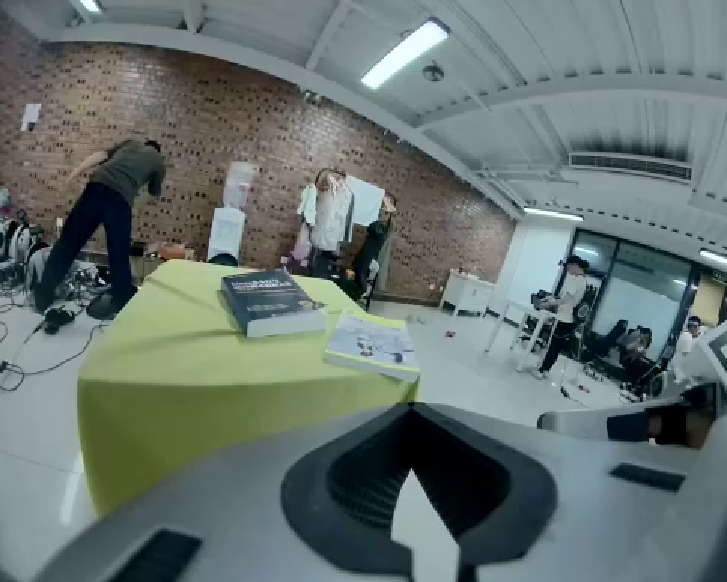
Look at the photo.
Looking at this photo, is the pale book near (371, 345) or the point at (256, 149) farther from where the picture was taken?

I think the point at (256, 149).

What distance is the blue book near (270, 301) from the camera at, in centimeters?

I'd say 49.8 cm.

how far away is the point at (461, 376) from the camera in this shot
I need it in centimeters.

Roughly 194.4 cm from the viewpoint.

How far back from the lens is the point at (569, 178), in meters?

It's roughly 2.070 m from the lens.

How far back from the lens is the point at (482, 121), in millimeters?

About 2333 mm from the camera.

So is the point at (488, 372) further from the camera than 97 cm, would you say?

yes

